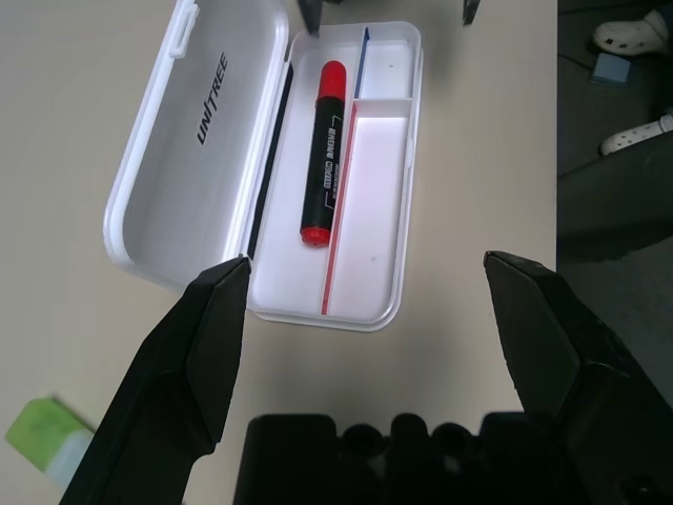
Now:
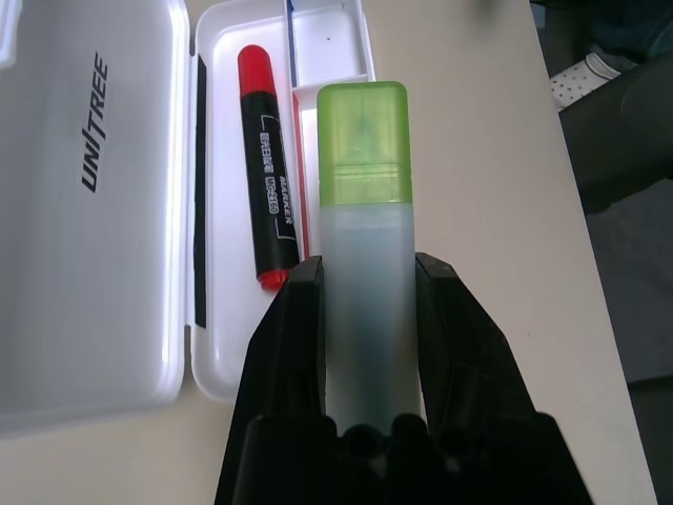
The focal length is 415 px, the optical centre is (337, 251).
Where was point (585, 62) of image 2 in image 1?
[658, 122]
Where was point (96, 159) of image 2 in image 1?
[208, 123]
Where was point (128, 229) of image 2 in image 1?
[217, 175]
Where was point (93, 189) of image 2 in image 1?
[202, 143]
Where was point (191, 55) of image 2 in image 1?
[285, 61]
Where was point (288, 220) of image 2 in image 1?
[334, 196]
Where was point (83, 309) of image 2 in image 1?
[182, 217]
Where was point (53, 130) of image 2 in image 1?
[189, 99]
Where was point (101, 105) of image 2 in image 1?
[218, 88]
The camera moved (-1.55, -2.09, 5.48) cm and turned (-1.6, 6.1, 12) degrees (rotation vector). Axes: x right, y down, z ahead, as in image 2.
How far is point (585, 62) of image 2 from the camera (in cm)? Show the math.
Match in image 1: (658, 122)
Lens distortion: small
With the camera's turn undone = (658, 122) rotated by (1.6, -6.1, -12) degrees = (564, 62)
Disparity in x = 564 − 585 = -21 px
Pixels from centre = 564 − 337 = 227 px
Depth = (focal length × move right − pixels from centre × move ahead) / disparity = (415 × (-1.55) − 227 × 5.48) / (-21) = (-643.25 − 1243.96) / (-21) = -1887.21 / (-21) = 89.9 cm
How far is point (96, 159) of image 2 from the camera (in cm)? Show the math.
Match in image 1: (208, 123)
Lens distortion: small
With the camera's turn undone = (208, 123) rotated by (1.6, -6.1, -12) degrees = (130, 140)
Disparity in x = 130 − 96 = 34 px
Pixels from centre = 130 − 337 = -207 px
Depth = (focal length × move right − pixels from centre × move ahead) / disparity = (415 × (-1.55) − (-207) × 5.48) / 34 = (-643.25 − (-1134.36)) / 34 = 491.11 / 34 = 14.4 cm
